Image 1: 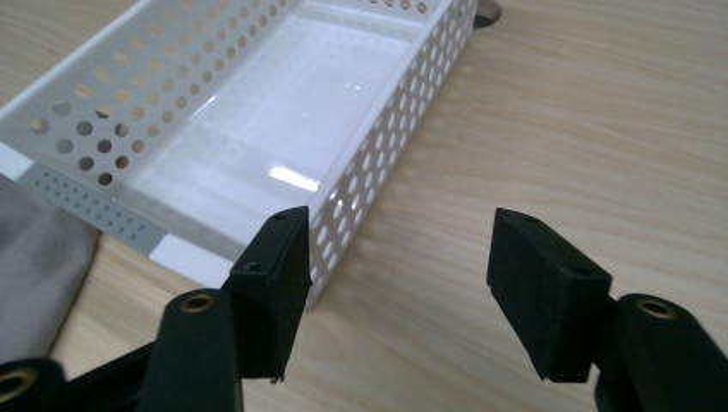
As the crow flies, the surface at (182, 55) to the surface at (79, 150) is 8.9 centimeters.
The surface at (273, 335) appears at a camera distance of 6.9 centimeters.
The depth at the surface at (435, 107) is 24.9 centimeters.
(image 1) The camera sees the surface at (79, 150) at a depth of 21.3 centimeters.
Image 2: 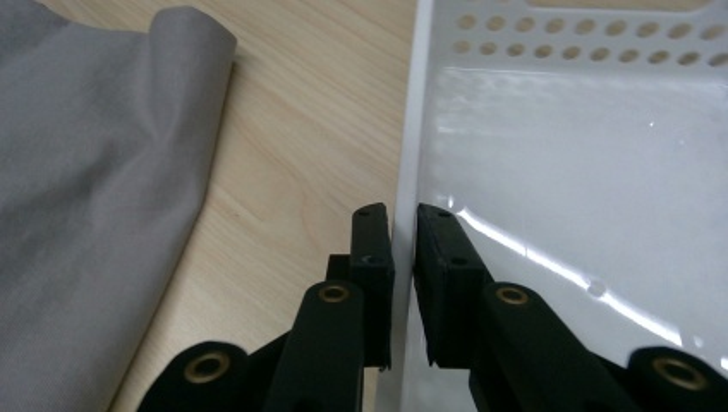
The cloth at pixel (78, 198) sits 17.3 centimeters from the camera.
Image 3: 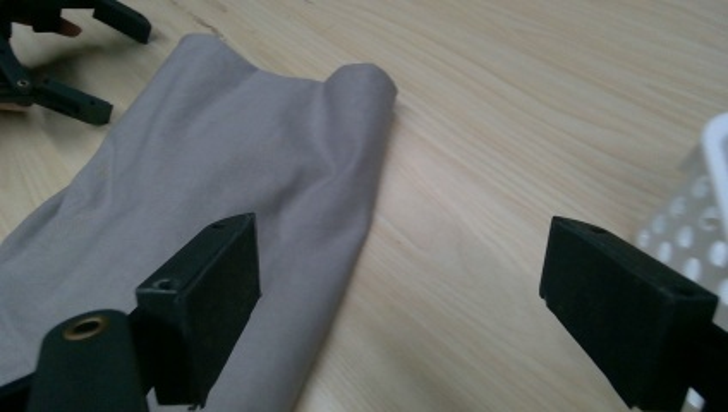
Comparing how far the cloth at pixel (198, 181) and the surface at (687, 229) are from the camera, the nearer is the surface at (687, 229).
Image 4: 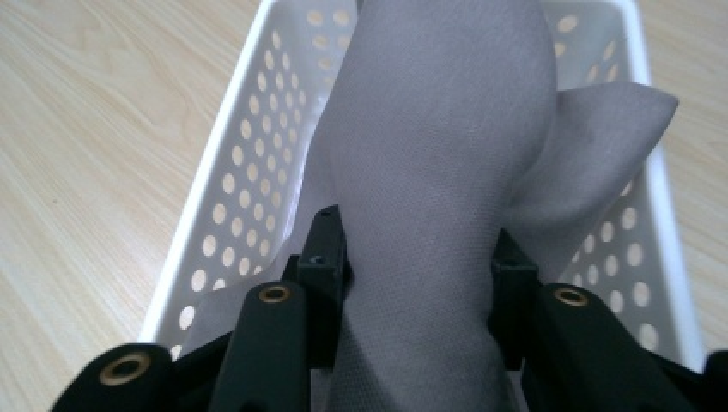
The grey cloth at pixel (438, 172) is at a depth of 7.8 centimeters.
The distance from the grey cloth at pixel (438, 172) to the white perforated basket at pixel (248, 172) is 11.9 centimeters.
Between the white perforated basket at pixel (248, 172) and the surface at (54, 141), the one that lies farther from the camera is the surface at (54, 141).
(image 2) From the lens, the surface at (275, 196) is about 18.8 centimeters away.
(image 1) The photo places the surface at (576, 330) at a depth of 7.2 centimeters.
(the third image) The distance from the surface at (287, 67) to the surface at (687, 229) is 26.7 centimeters.
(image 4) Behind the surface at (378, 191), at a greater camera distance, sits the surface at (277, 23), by 10.3 centimeters.
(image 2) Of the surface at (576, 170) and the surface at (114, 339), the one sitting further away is the surface at (576, 170).
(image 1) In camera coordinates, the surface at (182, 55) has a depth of 25.0 centimeters.
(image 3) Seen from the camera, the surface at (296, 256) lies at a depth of 20.0 centimeters.
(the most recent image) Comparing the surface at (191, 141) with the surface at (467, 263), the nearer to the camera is the surface at (467, 263).
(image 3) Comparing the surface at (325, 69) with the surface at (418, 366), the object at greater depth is the surface at (325, 69).
